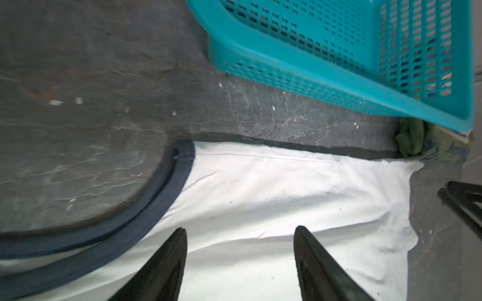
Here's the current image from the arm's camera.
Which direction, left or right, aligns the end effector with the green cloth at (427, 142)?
Easy: right.
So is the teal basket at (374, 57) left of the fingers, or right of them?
Easy: right.
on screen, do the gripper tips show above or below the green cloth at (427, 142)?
In the image, the gripper tips are below the green cloth at (427, 142).
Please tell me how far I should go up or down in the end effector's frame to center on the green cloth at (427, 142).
Move the gripper 4.2 centimetres down.
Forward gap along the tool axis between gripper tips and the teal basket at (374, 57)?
Estimated 25.2 centimetres.
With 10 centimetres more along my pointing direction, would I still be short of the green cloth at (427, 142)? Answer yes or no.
Yes.
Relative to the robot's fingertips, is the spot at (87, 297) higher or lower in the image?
The spot at (87, 297) is lower in the image.
